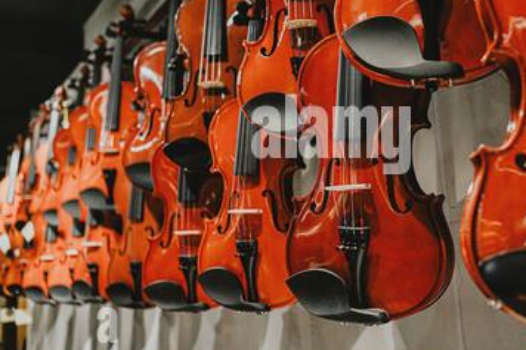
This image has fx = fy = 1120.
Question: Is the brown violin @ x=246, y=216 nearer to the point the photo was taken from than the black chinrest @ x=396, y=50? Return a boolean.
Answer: False

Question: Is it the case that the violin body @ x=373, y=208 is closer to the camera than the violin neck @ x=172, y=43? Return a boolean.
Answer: True

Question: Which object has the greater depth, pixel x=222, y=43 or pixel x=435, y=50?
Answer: Pixel x=222, y=43.

